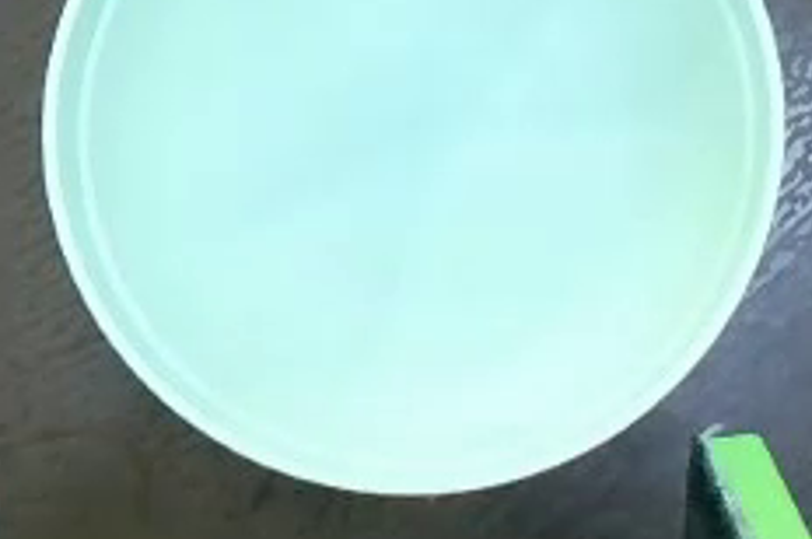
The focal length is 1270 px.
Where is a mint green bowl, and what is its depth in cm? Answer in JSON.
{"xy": [411, 127], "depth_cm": 19.9}
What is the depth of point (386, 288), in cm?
19.4
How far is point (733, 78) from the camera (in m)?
0.191
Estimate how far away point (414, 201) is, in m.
0.197
